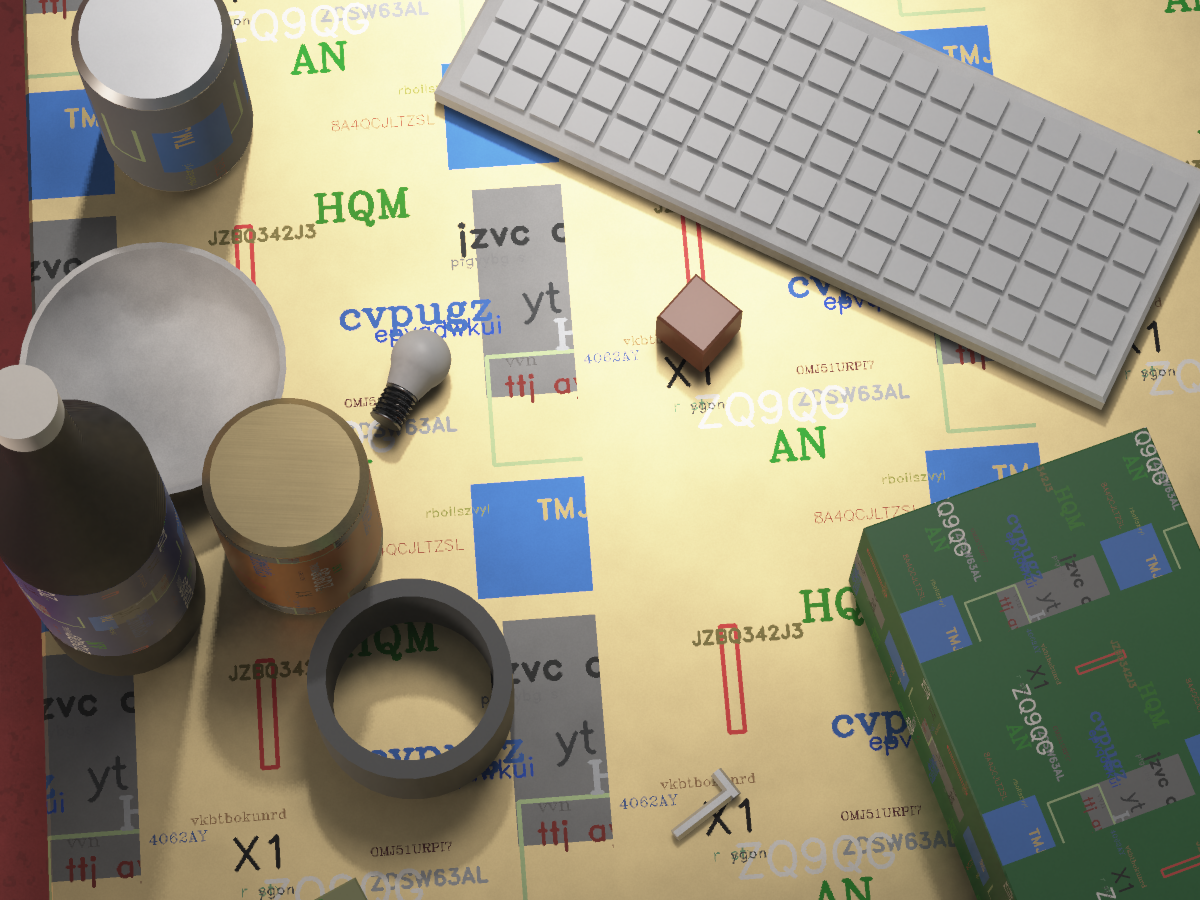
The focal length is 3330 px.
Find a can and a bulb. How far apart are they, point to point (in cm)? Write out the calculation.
Can: at (165, 88), depth ≈ 152.0 cm
Bulb: at (411, 375), depth ≈ 157.0 cm
Difference in the image plane ≈ 17.0 cm
Depth difference = 157.0 - 152.0 = 5.0 cm
Total distance = √(difference in the image plane² + depth difference²) = √(17.0² + 5.0²) = 17.7 cm
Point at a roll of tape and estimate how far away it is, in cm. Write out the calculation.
Location: (378, 616)
Opposite edges: (378, 584), (447, 792)
Apparent span = √((447 - 378)² + (792 - 584)²) = 219 px
Actual span ≈ 10.1 cm
Distance = focal length · actual span / apparent span = 3330 · 10.1 / 219 = 153.6 cm
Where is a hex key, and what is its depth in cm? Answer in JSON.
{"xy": [709, 806], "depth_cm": 153.0}
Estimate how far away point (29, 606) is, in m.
2.341
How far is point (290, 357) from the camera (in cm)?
159.9
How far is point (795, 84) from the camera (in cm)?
162.2
